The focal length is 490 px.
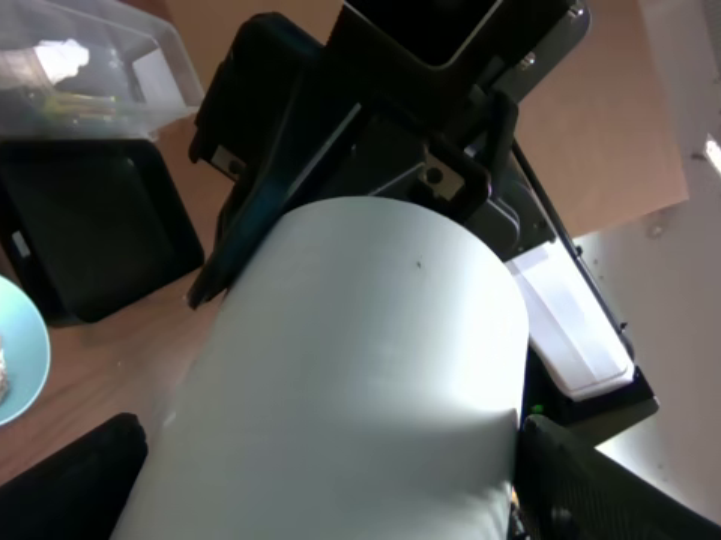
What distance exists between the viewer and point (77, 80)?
0.577m

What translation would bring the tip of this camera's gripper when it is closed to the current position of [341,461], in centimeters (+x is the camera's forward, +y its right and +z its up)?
(-2.6, 0.6, 0.7)

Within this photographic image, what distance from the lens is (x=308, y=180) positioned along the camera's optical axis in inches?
5.18

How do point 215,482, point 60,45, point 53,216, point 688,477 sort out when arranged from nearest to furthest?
1. point 215,482
2. point 53,216
3. point 60,45
4. point 688,477

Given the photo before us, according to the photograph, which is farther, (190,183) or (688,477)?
(688,477)

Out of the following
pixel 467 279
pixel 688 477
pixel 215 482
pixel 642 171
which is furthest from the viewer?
pixel 688 477

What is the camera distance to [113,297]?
531 mm

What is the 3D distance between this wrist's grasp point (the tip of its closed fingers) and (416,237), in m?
0.045

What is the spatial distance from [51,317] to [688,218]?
372.2 cm

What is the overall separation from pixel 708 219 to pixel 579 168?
3.078 metres

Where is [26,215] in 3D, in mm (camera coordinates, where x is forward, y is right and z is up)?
(449, -326, 53)

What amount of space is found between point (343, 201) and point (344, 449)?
0.055m

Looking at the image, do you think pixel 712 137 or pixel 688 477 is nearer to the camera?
pixel 712 137

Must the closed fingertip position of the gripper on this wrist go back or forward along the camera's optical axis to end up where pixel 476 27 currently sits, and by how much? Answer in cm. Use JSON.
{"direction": "forward", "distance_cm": 4.8}

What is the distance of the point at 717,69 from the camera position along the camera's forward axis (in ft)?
10.352

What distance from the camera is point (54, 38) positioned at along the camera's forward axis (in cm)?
53.1

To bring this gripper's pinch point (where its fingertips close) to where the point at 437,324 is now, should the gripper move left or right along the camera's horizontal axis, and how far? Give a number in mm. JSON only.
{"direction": "right", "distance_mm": 22}

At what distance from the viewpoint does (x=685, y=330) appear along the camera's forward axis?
3353mm

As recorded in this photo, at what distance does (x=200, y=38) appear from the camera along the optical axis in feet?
2.794

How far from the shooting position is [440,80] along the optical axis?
0.159 meters

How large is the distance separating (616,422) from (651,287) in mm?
3431

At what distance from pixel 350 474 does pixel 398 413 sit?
0.48 inches

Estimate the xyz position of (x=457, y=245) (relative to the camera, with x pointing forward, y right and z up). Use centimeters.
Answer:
(10.4, 2.0, 0.5)

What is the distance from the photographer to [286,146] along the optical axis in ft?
0.432

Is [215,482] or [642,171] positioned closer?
[215,482]

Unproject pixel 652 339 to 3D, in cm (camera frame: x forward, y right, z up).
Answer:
(339.0, 194.1, -46.7)

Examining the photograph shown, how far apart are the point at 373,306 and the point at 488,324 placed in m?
0.026
